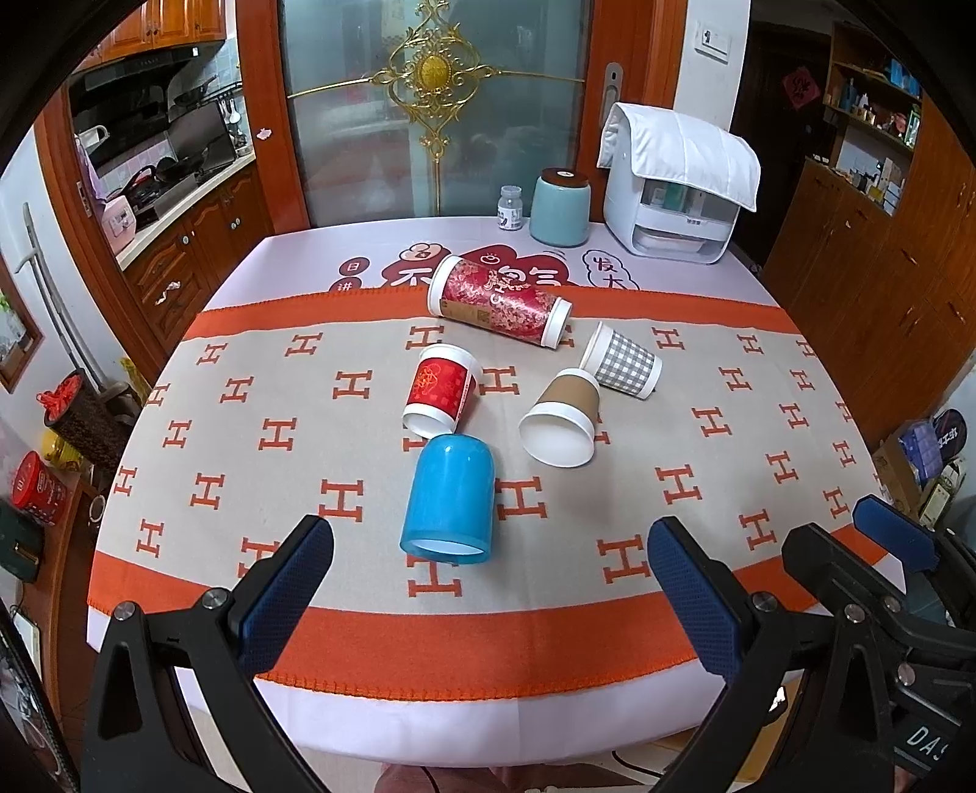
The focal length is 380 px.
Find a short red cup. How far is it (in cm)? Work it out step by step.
Location: (445, 378)
Edge pixels: (417, 435), (459, 347)
Size in the image = sqrt((459 - 417)^2 + (435 - 347)^2) = 98 px
Real size: about 10.1 cm
Depth = focal length * real size / size in the image = 380 * 10.1 / 98 = 39.2 cm
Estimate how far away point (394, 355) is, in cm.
47.3
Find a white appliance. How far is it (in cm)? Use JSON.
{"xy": [682, 177], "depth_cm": 49.2}
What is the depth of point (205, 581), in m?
0.281
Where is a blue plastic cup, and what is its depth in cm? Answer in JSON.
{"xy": [449, 518], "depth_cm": 28.4}
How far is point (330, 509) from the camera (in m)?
0.345
